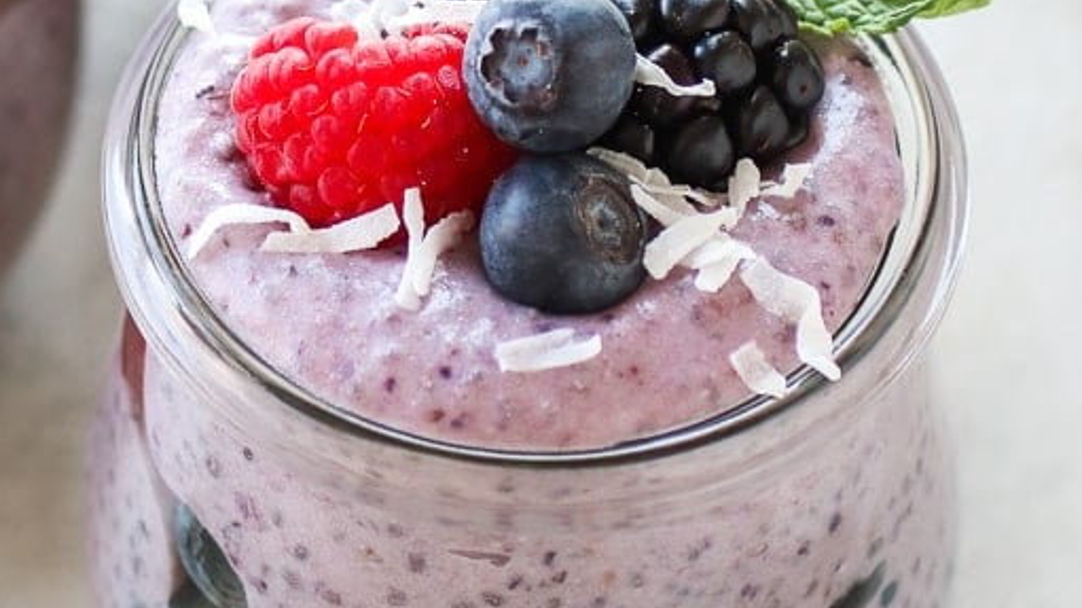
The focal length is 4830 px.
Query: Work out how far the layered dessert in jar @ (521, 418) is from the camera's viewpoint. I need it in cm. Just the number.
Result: 38.2
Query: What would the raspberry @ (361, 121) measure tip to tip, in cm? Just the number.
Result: 2.3
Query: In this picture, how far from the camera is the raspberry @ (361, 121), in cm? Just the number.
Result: 39.2
